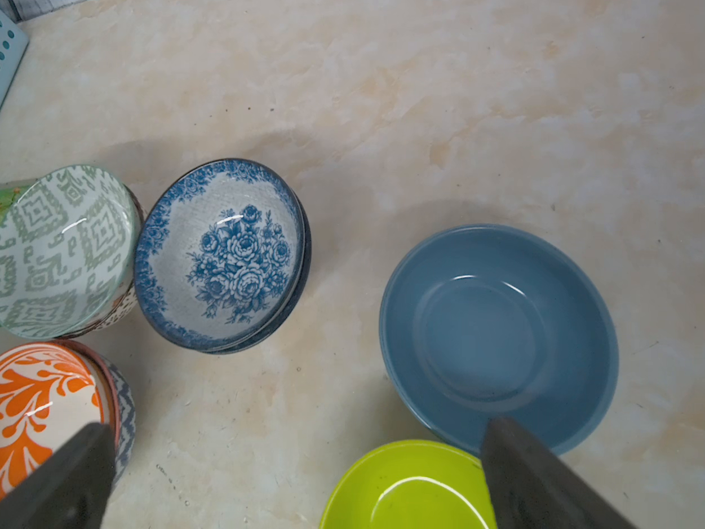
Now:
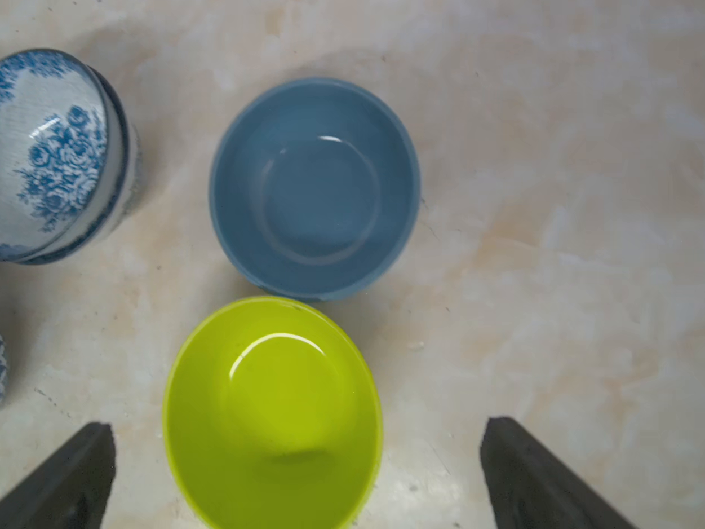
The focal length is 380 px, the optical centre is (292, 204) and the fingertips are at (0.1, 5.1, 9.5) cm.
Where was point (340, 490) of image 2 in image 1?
out of view
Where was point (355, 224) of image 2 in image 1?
[521, 373]
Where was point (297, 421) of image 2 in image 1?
out of view
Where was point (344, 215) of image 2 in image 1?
[507, 361]
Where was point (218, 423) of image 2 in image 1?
out of view
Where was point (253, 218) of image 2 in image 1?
[413, 346]
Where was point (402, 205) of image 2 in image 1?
[588, 371]
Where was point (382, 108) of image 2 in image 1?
[572, 267]
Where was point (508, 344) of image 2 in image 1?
out of view
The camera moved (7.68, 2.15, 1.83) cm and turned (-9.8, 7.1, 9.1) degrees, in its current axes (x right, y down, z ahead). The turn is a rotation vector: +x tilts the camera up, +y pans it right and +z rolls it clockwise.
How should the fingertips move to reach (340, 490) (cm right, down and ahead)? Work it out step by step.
In image 1: out of view, so can't triangulate
Estimated depth ≈ 19.2 cm
Right of the camera ≈ 2.4 cm
Down from the camera ≈ 13.4 cm
Offset = (right, down, depth) - fingertips = (2.4, 13.4, 19.2) - (0.1, 5.1, 9.5) = (2.3, 8.3, 9.7) cm
Is that point where the fingertips would close? no
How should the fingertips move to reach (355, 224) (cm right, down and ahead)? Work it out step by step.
In image 1: (521, 373)
Lens distortion: small
Corrected for the turn = (521, 373) rotated by (9.8, -7.1, -9.1) degrees = (468, 262)
Parallax in x = 468 - 355 = 113 px
Pixels from centre = 468 - 292 = 176 px
Depth = (focal length * move right - pixels from centre * move ahead) / parallax = (380 * 7.68 - 176 * 1.83) / 113 = (2918.4 - 322.08) / 113 = 2596.32 / 113 = 23.0 cm
Right of the camera = (x - centre x) * depth / focal length = (355 - 292) * 23.0 / 380 = 3.8 cm
Down from the camera = (y - centre y) * depth / focal length = (224 - 204) * 23.0 / 380 = 1.2 cm
Offset = (right, down, depth) - fingertips = (3.8, 1.2, 23.0) - (0.1, 5.1, 9.5) = (3.7, -3.9, 13.5) cm
Is that point where the fingertips would close? no
